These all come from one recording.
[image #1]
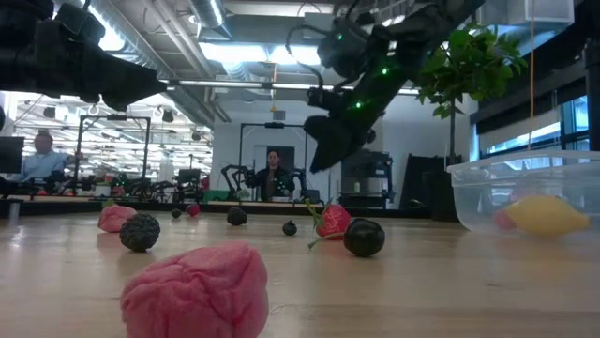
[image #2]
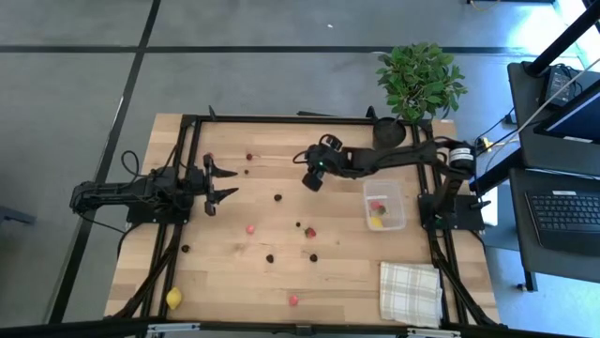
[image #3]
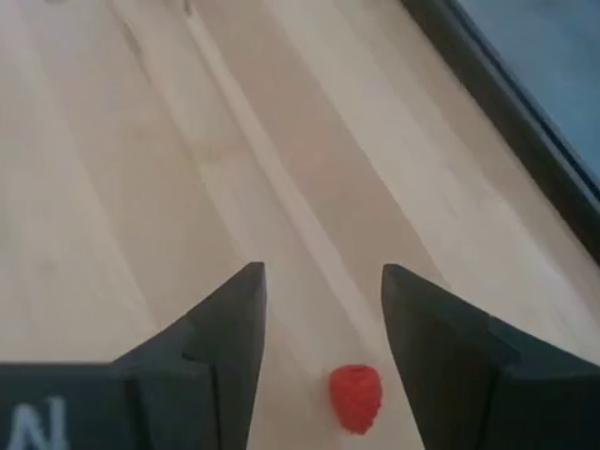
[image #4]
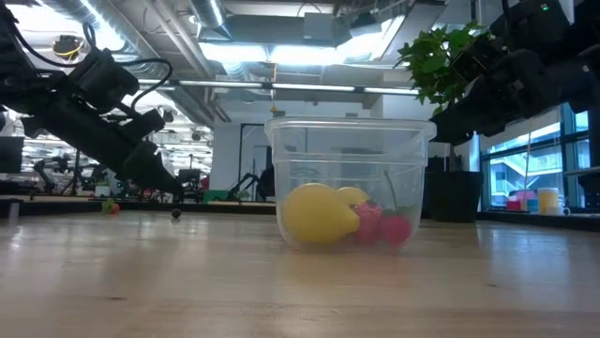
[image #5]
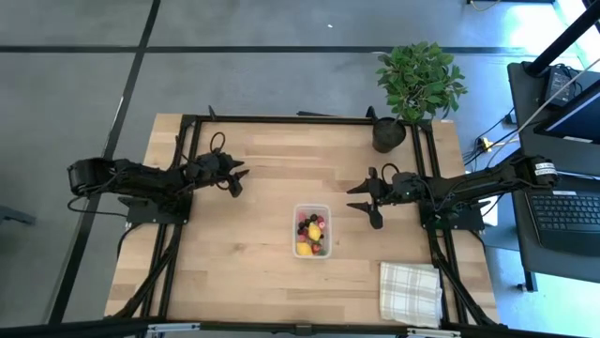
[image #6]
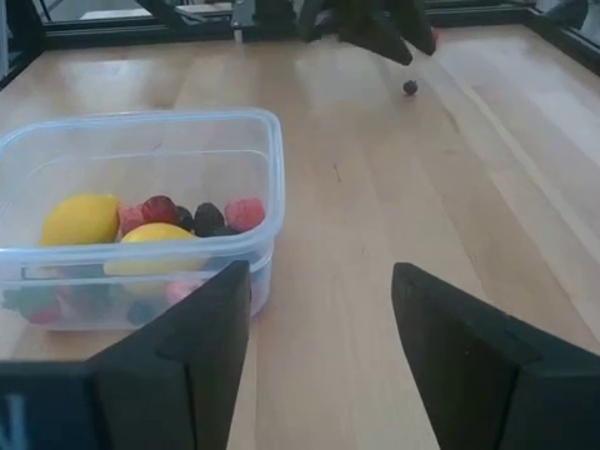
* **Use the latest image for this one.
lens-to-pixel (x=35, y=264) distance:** 0.166 m
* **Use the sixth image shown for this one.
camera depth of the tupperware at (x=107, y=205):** 0.263 m
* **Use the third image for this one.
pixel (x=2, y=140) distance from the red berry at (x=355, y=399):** 0.190 m
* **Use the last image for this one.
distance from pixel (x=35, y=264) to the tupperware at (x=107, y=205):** 0.102 m
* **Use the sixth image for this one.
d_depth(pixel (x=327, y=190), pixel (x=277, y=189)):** 0.137 m
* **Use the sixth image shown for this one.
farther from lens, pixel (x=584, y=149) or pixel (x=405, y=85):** pixel (x=405, y=85)
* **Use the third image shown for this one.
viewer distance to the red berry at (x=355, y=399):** 0.164 m
